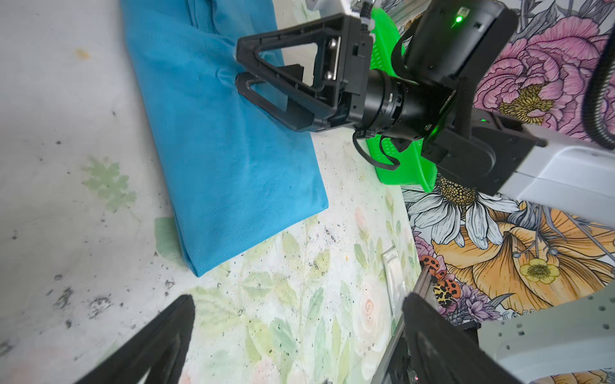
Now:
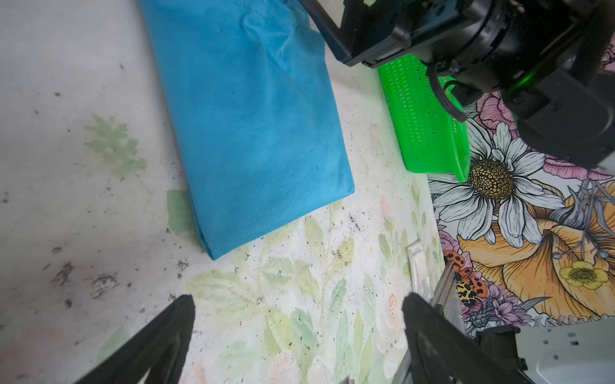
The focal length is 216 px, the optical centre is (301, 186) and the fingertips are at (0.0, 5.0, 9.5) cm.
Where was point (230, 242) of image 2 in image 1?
[213, 260]
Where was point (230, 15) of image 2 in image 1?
[207, 68]
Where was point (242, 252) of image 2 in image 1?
[224, 269]
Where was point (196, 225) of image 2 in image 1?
[181, 246]
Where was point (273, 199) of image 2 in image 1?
[251, 218]
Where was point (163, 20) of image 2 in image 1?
[150, 71]
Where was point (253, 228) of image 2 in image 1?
[234, 246]
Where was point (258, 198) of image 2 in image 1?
[239, 218]
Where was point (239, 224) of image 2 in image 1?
[221, 243]
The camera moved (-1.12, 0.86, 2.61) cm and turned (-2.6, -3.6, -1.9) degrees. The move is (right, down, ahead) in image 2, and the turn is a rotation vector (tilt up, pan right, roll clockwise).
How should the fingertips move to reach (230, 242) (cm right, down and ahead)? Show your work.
Same point in image 1: (213, 260)
Lens distortion: small
Corrected for the turn = (213, 260) rotated by (2.6, 3.6, 1.9) degrees = (227, 245)
Shift in x = 227 - 230 = -3 px, too small to triangulate
Depth by eye ≈ 14.6 cm
Right of the camera ≈ -4.8 cm
Down from the camera ≈ 3.6 cm
Offset = (right, down, depth) - fingertips = (-4.8, 3.6, 14.6) - (0.0, 5.0, 9.5) = (-4.8, -1.4, 5.1) cm
Would the fingertips close on that exact spot? no
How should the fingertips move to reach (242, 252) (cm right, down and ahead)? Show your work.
Same point in image 1: (224, 269)
Lens distortion: small
Corrected for the turn = (224, 269) rotated by (2.6, 3.6, 1.9) degrees = (238, 254)
Shift in x = 238 - 242 = -4 px, too small to triangulate
Depth by eye ≈ 16.6 cm
Right of the camera ≈ -4.5 cm
Down from the camera ≈ 4.8 cm
Offset = (right, down, depth) - fingertips = (-4.5, 4.8, 16.6) - (0.0, 5.0, 9.5) = (-4.5, -0.2, 7.1) cm
Would the fingertips close on that exact spot? no
